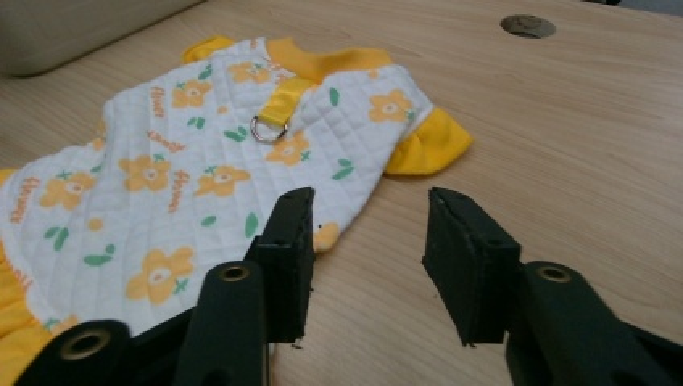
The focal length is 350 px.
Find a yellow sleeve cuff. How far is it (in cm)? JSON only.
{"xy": [440, 140], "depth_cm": 20.9}
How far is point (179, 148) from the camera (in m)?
0.213
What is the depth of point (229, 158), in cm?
20.7
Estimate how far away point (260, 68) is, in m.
0.252
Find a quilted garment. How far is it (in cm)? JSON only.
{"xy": [139, 208], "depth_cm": 18.5}
